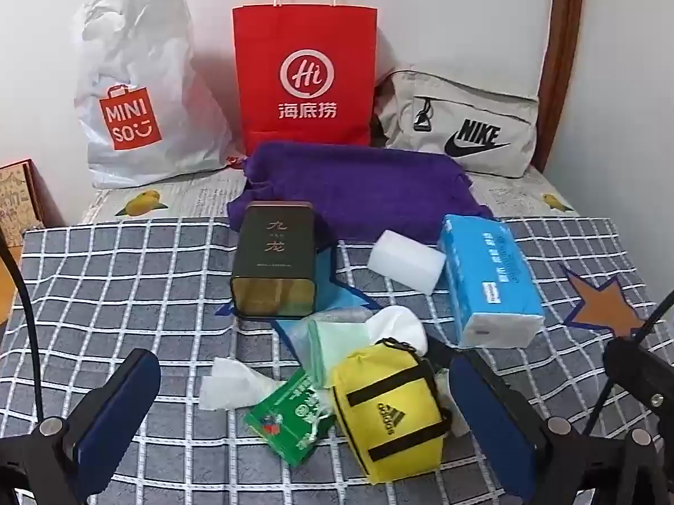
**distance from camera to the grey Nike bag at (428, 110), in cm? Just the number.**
55.1

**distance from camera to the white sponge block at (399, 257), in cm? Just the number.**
36.9

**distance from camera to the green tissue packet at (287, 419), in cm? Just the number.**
25.0

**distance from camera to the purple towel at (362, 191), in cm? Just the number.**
51.7

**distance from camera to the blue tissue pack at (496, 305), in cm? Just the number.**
28.6

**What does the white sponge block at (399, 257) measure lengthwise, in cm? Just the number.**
8.0

